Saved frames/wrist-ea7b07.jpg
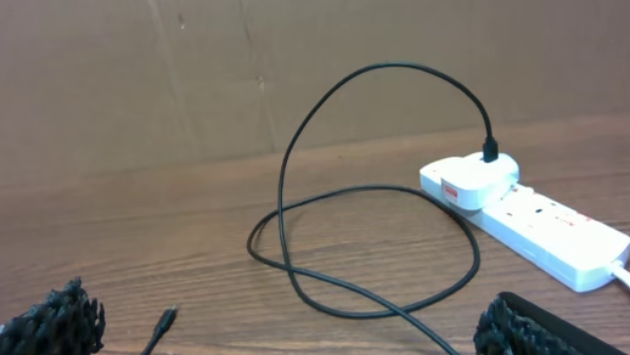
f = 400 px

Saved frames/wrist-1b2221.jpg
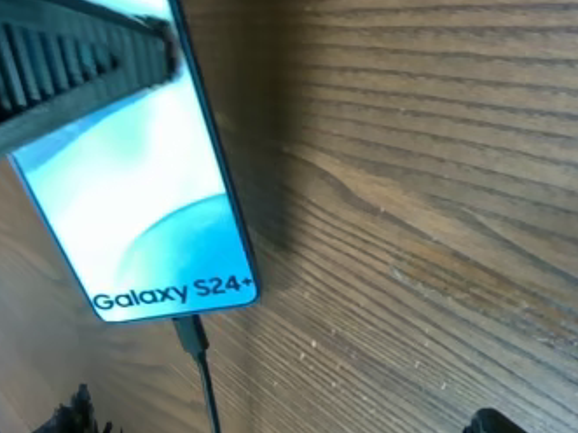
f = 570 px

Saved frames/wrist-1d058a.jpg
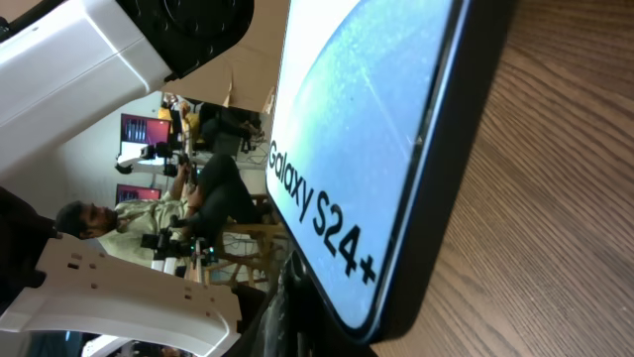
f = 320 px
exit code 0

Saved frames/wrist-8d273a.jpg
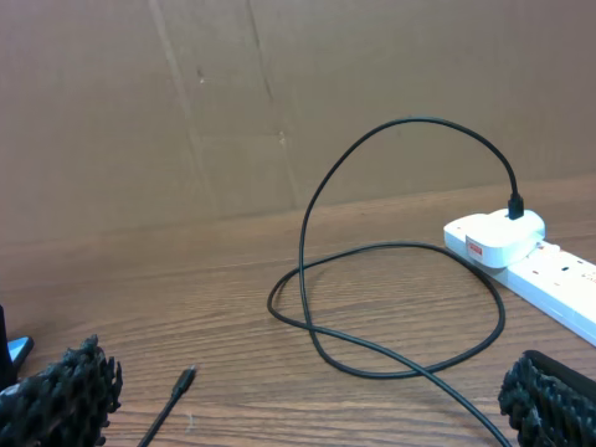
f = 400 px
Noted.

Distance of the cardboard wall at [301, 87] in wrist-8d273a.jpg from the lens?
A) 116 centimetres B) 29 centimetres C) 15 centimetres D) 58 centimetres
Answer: D) 58 centimetres
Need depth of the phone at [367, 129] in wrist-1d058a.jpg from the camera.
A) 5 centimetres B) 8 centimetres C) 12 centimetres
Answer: A) 5 centimetres
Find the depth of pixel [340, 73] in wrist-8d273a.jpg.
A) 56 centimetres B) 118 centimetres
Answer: A) 56 centimetres
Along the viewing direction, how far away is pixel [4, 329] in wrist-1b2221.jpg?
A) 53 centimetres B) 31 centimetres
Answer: A) 53 centimetres
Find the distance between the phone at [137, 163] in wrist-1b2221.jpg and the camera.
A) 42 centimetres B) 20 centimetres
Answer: B) 20 centimetres
